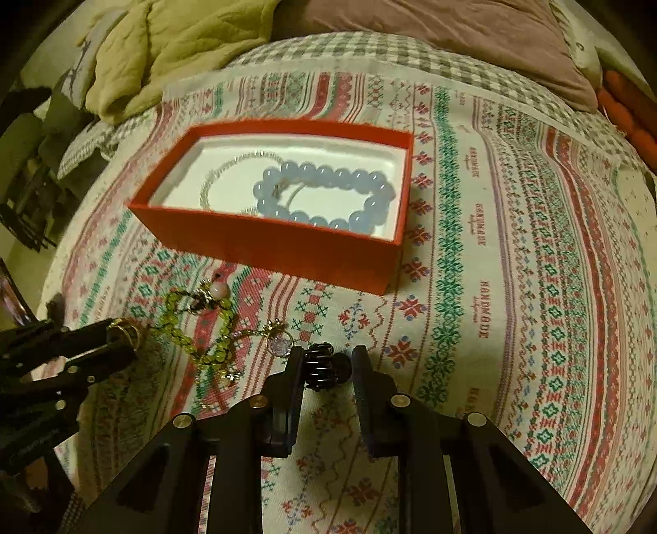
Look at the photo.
Next: the surface at <230, 456> or the surface at <319, 244>, which is closer to the camera?
The surface at <230, 456> is closer.
Next: the surface at <489, 229> or the surface at <525, 344>, which is closer to the camera?
The surface at <525, 344> is closer.
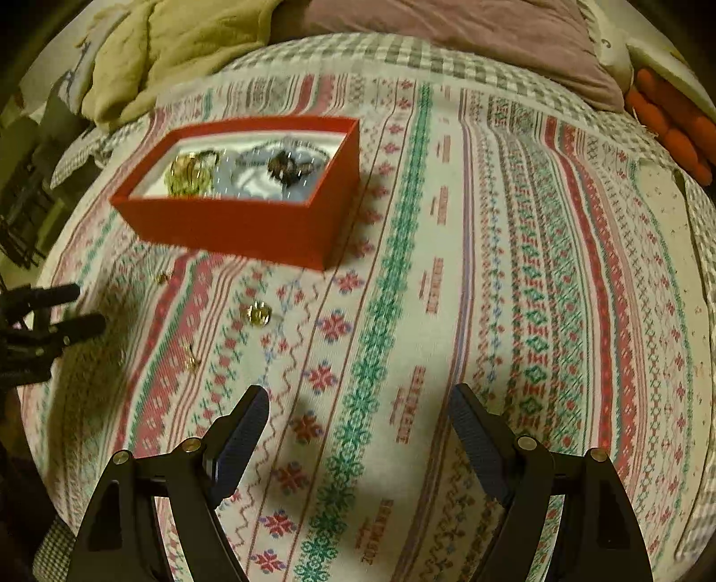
Next: the surface at <490, 265> or the surface at <183, 416>, which is closer to the camera?
The surface at <183, 416> is closer.
Next: the surface at <561, 148> or the surface at <230, 386>, which is closer to the camera?
The surface at <230, 386> is closer.
